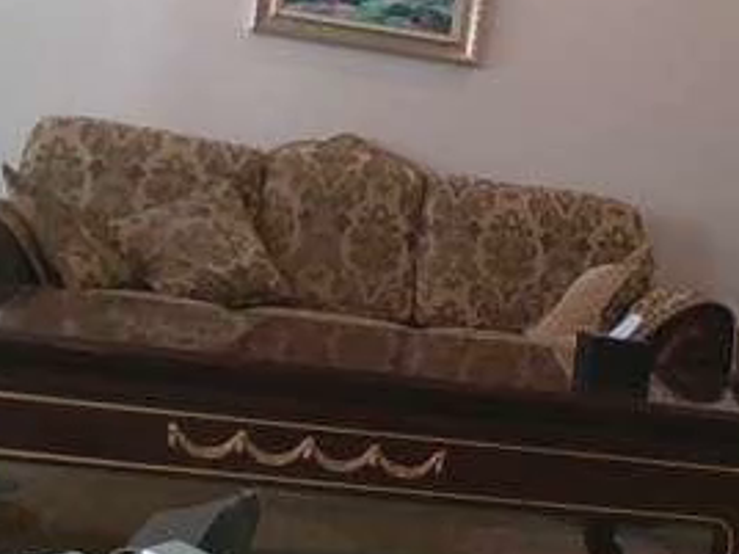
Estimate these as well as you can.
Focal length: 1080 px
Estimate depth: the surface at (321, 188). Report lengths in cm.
354.6
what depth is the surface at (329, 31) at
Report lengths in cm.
379.6
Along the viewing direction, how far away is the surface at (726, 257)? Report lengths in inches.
154.1
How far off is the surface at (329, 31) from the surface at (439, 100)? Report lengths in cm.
45.4
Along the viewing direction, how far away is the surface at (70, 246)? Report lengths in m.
3.037
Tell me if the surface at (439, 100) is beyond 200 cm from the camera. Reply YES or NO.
YES
